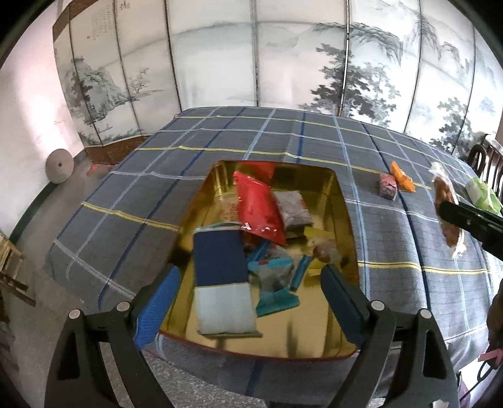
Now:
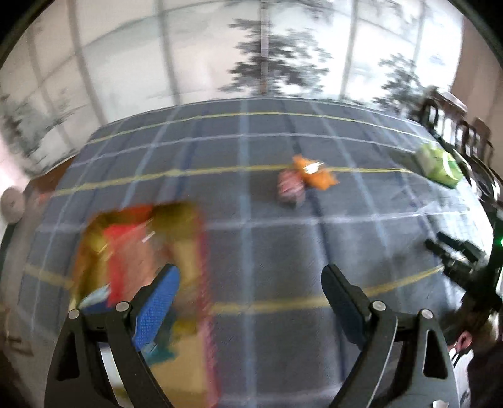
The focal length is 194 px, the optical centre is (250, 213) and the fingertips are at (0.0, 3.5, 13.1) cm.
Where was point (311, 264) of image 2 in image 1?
[405, 241]
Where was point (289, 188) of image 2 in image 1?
[388, 184]
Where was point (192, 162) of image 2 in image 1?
[302, 151]
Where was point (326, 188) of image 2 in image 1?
[410, 192]
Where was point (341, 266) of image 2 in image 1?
[423, 248]
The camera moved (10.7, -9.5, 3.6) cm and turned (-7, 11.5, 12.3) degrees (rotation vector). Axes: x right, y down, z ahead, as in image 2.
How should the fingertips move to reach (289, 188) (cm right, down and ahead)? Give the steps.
In image 1: (388, 184)
Lens distortion: too large to triangulate
Depth ≈ 26.5 cm
Right of the camera = (x − centre x) × depth ÷ focal length = (289 − 250) × 26.5 ÷ 194 = 5.3 cm
Down from the camera = (y − centre y) × depth ÷ focal length = (188 − 213) × 26.5 ÷ 194 = -3.4 cm
Offset = (right, down, depth) − fingertips = (5.3, -3.4, 26.5) − (0.0, 3.5, 13.1) = (5.3, -6.9, 13.4) cm
Between the fingers? no
